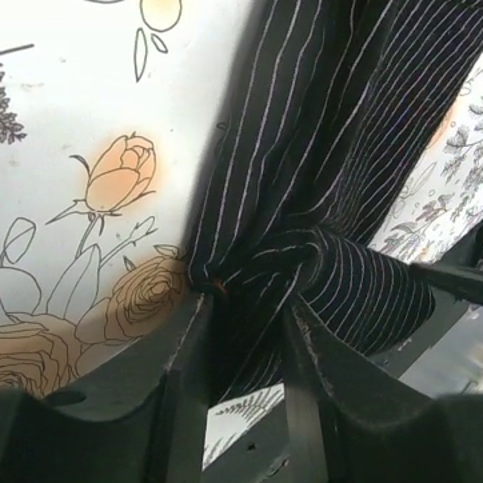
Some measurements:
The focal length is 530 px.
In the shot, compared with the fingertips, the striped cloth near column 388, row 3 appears higher.
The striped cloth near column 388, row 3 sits 0.086 m from the gripper's fingertips.
